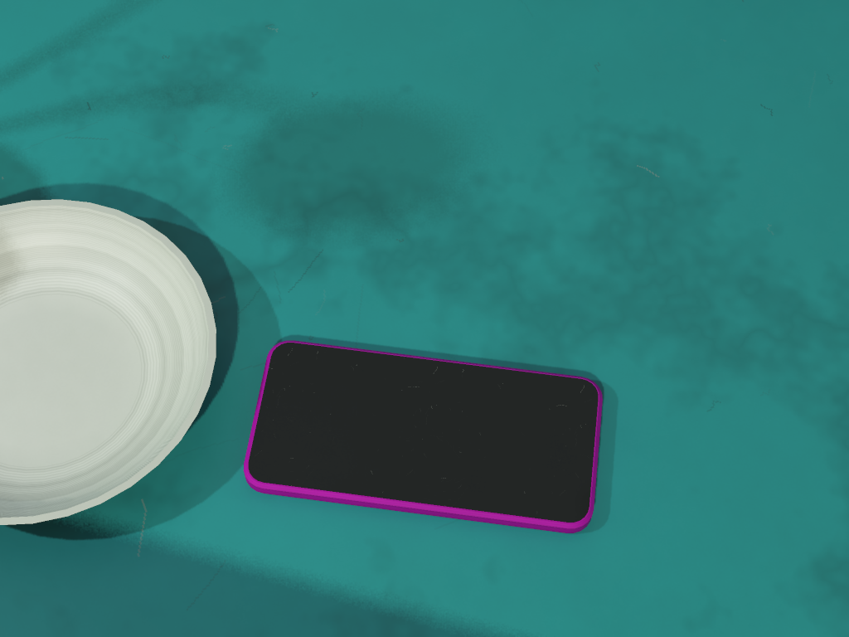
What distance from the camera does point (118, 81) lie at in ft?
2.24

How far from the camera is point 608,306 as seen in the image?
623mm

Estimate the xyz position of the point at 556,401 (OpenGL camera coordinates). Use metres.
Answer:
(0.055, -0.035, -0.590)

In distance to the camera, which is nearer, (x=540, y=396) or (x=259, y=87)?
(x=540, y=396)

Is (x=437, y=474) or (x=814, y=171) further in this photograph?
(x=814, y=171)

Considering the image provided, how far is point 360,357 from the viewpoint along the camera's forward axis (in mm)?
599

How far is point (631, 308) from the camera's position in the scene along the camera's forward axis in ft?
2.04

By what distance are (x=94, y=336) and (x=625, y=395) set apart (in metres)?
0.23

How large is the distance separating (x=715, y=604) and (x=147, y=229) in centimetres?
28.1

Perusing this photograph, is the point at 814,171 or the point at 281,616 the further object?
the point at 814,171

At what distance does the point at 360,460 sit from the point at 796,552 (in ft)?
0.58

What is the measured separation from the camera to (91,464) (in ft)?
1.89

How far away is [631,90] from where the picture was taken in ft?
2.24

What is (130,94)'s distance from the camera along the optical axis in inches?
26.68

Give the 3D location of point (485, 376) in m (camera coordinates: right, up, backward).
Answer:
(0.026, -0.024, -0.596)

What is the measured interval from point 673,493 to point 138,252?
9.76 inches

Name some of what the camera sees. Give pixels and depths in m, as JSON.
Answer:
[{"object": "phone", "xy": [426, 436], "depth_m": 0.581}]

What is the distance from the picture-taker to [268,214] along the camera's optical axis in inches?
25.38
